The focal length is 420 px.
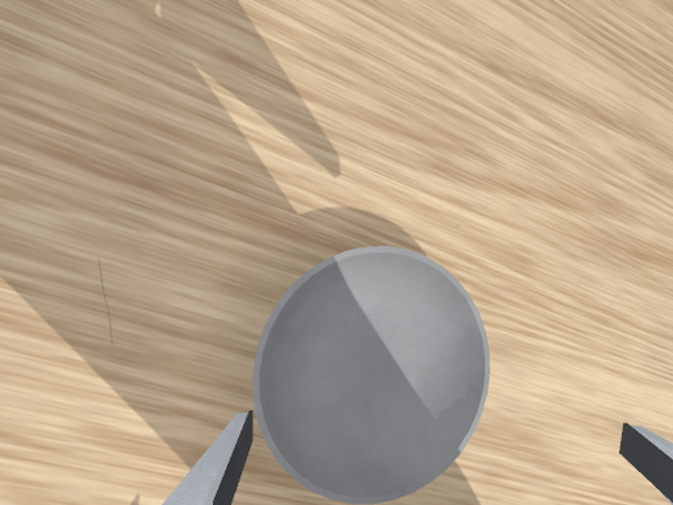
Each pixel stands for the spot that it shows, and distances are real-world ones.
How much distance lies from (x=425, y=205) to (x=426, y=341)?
0.078 metres

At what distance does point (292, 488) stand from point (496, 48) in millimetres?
282

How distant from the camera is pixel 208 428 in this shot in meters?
0.210

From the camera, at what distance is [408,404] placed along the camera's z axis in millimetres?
234

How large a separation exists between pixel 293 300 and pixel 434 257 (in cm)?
9.3

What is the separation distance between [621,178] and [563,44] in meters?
0.099

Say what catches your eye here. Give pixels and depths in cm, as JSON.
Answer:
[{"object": "bowl", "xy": [371, 375], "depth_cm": 23.1}]

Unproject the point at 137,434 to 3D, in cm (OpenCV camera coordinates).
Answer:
(-9.4, 8.6, 20.0)

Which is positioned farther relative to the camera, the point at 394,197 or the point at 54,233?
the point at 394,197

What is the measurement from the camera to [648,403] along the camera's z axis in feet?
0.963

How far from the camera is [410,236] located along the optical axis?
24.5cm

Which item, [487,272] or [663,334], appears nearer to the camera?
[487,272]

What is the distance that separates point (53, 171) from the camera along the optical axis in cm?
19.3

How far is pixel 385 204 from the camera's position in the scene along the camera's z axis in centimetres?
24.1

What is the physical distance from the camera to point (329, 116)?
23.2 cm

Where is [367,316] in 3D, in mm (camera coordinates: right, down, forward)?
(17, 35, 231)

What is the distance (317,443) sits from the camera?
21.2 centimetres

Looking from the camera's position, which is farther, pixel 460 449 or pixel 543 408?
pixel 543 408
